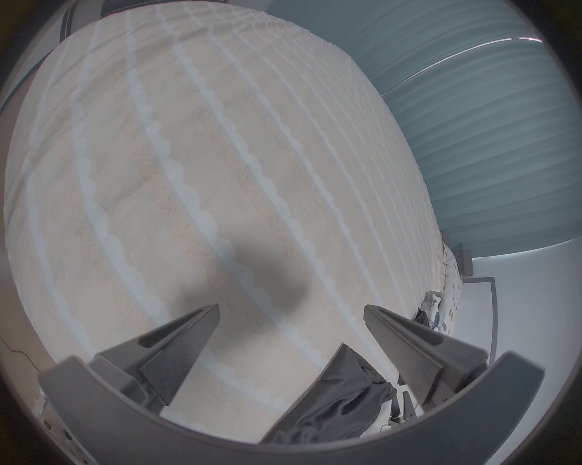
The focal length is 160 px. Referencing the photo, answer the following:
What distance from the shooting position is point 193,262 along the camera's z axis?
0.117 meters

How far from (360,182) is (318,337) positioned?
0.270 meters

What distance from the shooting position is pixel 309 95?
243mm

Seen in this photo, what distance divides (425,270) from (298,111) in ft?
2.234

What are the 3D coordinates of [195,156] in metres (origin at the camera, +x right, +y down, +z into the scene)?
(-0.090, -0.072, 0.127)

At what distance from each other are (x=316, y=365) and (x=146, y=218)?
0.247 metres

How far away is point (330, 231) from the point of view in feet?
0.687

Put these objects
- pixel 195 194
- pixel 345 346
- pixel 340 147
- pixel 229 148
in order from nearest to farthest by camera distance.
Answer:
1. pixel 195 194
2. pixel 229 148
3. pixel 345 346
4. pixel 340 147

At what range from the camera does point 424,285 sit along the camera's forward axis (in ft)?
1.554

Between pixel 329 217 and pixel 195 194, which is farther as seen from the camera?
pixel 329 217

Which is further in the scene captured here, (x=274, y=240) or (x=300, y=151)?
(x=300, y=151)

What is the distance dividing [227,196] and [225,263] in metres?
0.062

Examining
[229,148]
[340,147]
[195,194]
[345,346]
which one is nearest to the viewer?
[195,194]

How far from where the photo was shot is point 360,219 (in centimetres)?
25.7

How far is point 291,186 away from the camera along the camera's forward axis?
0.184 metres

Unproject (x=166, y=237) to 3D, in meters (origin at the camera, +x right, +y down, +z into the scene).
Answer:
(-0.100, 0.004, 0.107)

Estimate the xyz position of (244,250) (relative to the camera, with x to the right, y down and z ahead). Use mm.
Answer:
(-43, 16, 143)

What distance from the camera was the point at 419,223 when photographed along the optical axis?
516 millimetres

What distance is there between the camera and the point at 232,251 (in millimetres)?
137

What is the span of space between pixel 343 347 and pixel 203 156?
0.971ft

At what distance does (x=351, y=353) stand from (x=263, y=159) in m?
0.287

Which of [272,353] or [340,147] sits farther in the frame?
[340,147]

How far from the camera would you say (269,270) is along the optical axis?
154 mm
